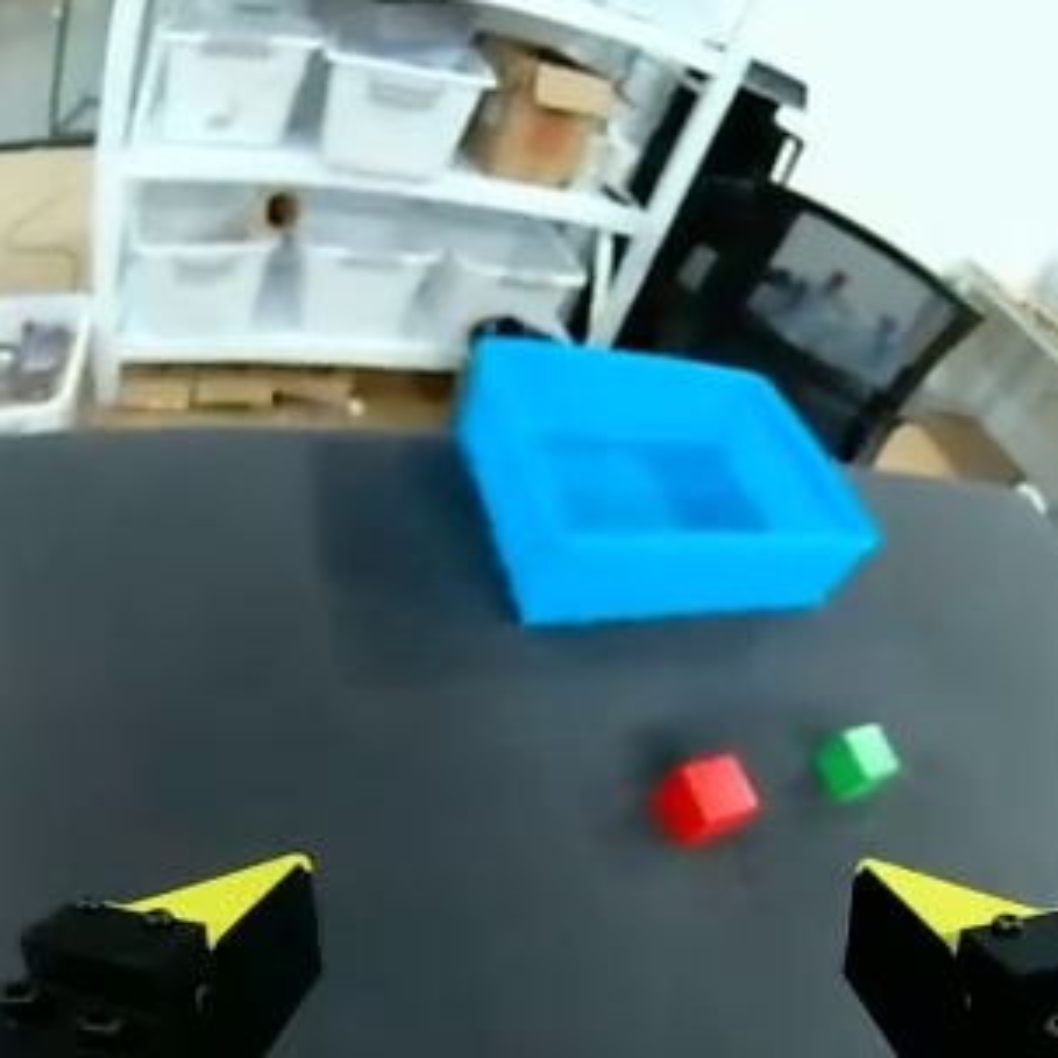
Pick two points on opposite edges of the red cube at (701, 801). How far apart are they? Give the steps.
True size ~ 4.2 cm
Edges: (664, 820), (745, 779)
Apparent size = sqrt((745 - 664)**2 + (820 - 779)**2) = 91 px
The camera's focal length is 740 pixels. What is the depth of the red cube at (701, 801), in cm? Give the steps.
Depth = focal length * true size / apparent size = 740 * 4.2 / 91 = 34.2 cm
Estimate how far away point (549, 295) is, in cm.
154.1
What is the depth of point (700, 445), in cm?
55.0
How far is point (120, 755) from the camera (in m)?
0.25
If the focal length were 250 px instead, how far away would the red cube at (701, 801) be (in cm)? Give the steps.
Depth = focal length * true size / apparent size = 250 * 4.2 / 91 = 11.5 cm
